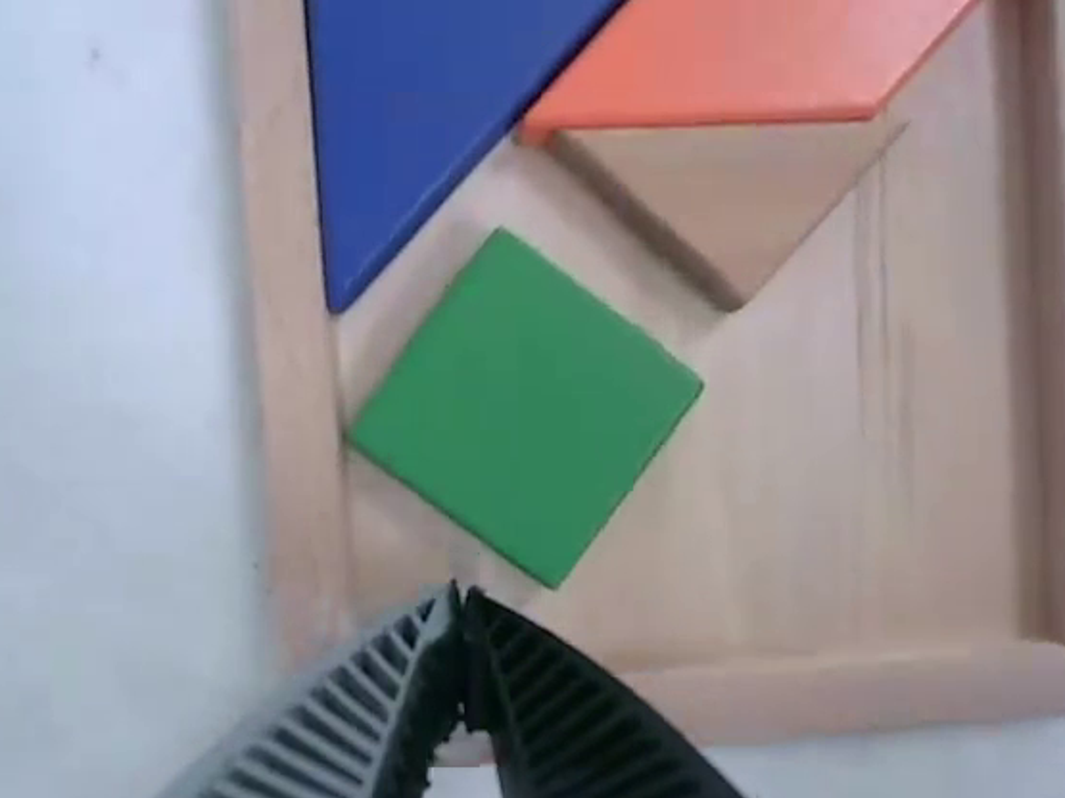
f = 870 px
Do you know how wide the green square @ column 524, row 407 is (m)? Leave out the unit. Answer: 0.035
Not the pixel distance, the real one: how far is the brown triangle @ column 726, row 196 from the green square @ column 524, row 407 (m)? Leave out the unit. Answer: 0.039
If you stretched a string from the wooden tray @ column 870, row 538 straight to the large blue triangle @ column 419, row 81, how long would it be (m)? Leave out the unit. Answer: 0.088
